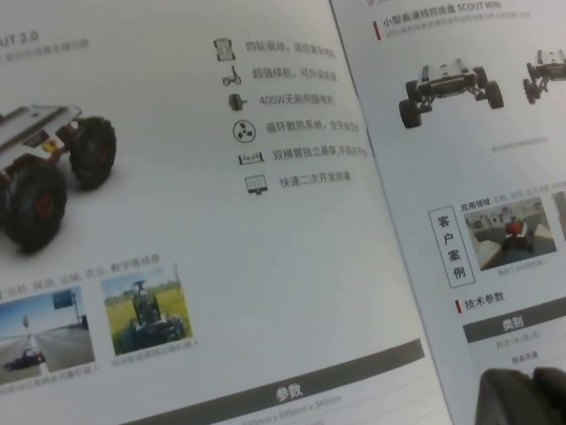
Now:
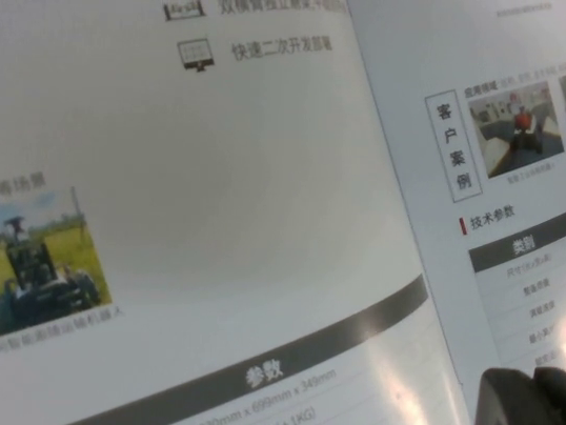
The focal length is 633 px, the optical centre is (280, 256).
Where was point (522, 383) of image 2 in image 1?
on the gripper
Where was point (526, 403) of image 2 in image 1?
on the gripper
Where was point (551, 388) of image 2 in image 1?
on the gripper
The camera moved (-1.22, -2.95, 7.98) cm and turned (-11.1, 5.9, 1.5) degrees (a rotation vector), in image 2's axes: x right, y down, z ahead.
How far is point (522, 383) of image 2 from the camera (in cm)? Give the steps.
In image 1: it moves with the camera, so can't triangulate
Depth ≈ 10.4 cm
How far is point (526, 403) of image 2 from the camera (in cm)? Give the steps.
In image 1: it moves with the camera, so can't triangulate
Depth ≈ 9.6 cm
